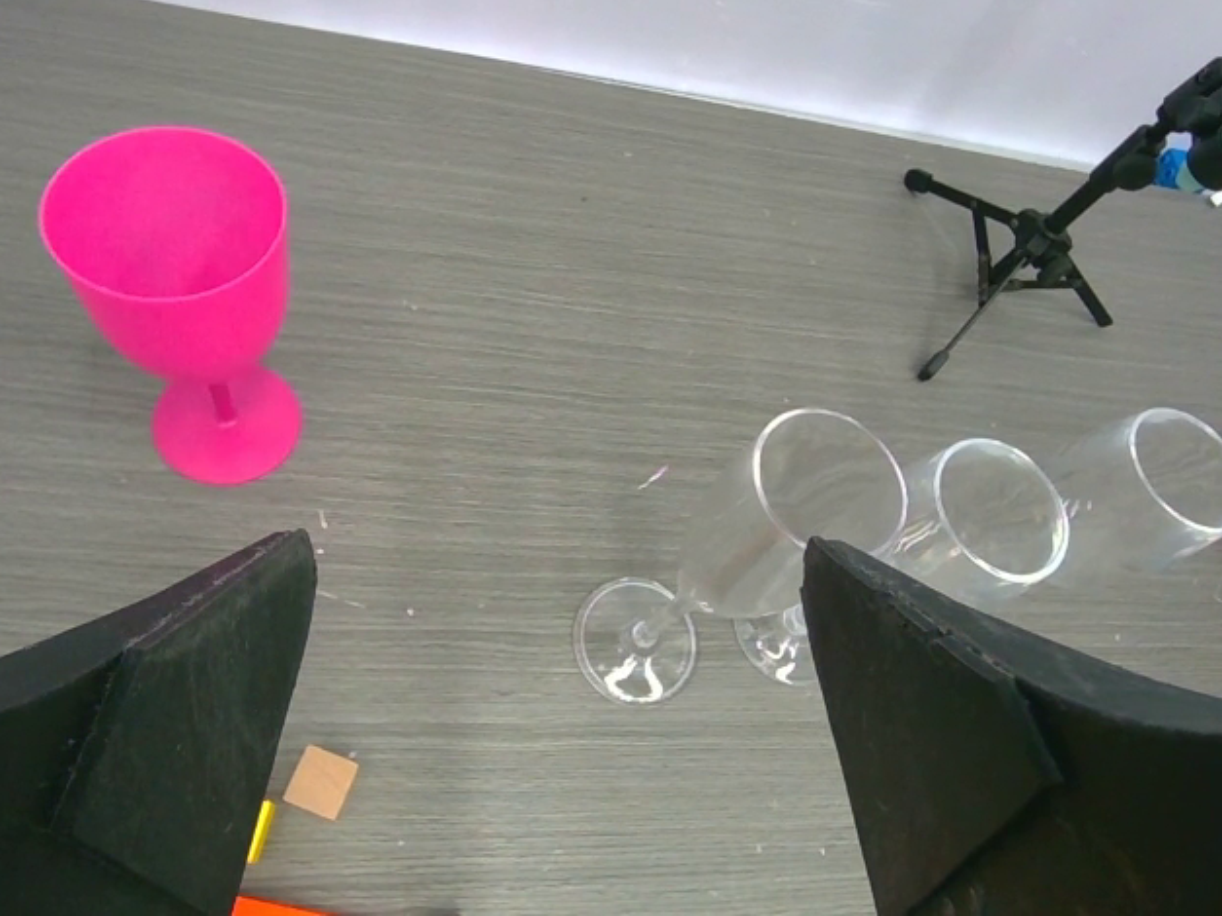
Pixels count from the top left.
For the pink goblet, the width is 76mm.
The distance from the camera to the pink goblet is 346mm.
